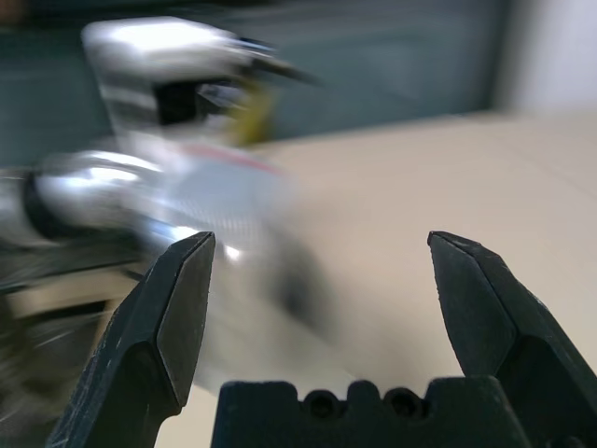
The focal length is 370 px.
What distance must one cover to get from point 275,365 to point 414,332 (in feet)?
0.42

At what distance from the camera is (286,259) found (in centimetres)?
43.9

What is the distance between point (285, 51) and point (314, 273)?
73.1 centimetres

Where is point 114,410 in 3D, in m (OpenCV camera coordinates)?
(-0.031, 0.033, 0.063)

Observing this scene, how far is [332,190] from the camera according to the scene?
0.58 m

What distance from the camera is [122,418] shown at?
0.216 feet

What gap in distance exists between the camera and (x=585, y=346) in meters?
0.30

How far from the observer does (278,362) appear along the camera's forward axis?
31.8cm

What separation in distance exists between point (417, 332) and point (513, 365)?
26.9 centimetres

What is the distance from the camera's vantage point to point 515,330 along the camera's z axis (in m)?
0.08

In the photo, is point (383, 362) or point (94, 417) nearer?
point (94, 417)

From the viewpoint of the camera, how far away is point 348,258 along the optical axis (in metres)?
0.43

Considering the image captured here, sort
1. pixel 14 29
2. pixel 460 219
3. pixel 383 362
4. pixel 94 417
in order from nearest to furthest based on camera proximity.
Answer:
pixel 94 417
pixel 383 362
pixel 460 219
pixel 14 29

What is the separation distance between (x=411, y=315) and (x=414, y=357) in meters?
0.05

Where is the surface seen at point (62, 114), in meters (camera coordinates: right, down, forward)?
(-0.585, -0.280, 0.928)

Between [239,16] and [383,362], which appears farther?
[239,16]

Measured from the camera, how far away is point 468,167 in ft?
1.99

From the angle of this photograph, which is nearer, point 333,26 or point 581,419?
point 581,419

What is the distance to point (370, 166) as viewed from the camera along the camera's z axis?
648mm

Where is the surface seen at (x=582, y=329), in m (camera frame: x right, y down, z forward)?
(0.255, 0.092, 0.315)

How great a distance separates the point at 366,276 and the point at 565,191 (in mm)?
341

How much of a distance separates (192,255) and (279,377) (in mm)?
237

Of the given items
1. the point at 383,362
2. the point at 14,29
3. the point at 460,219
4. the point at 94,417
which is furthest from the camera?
the point at 14,29
